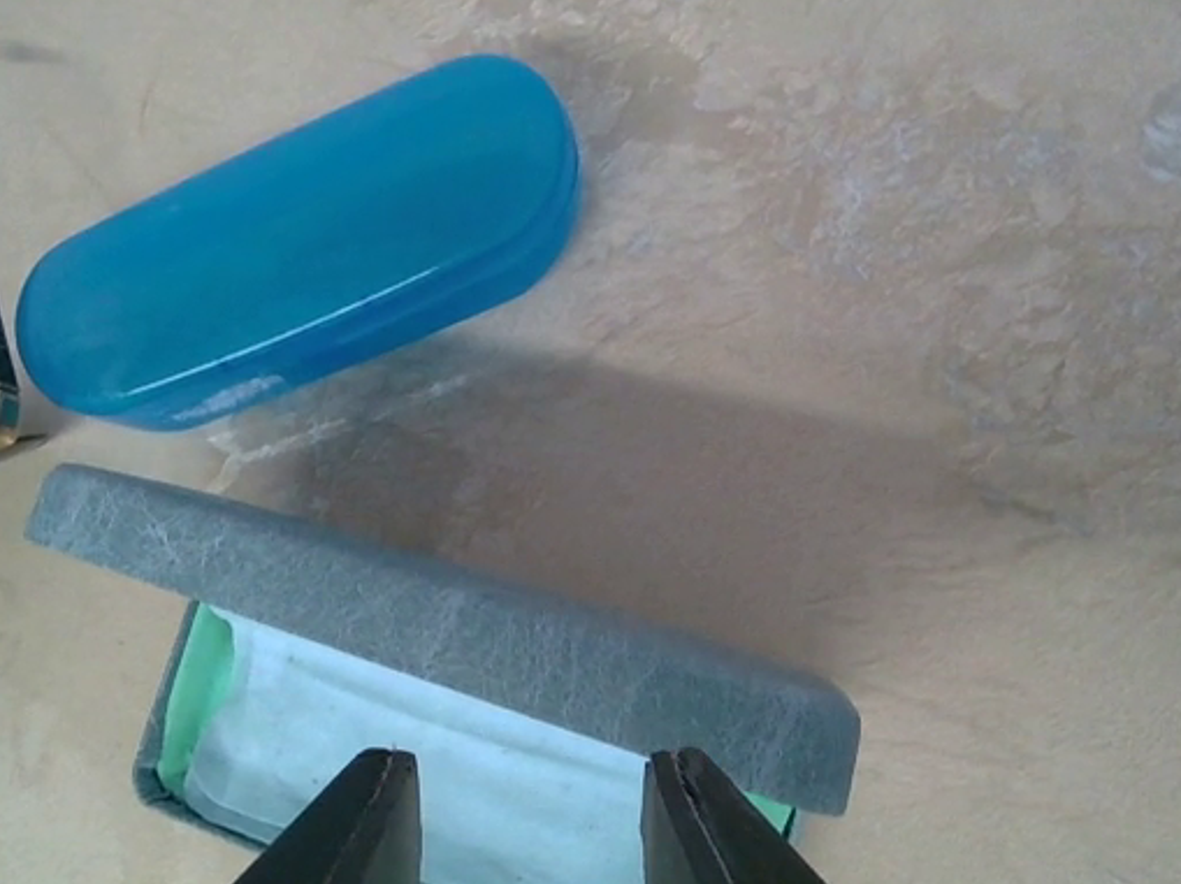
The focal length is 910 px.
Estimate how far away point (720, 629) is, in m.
0.22
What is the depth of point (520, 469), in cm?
24.1
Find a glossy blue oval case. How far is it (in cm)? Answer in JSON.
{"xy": [416, 209], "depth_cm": 22.0}
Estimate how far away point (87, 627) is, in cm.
26.7
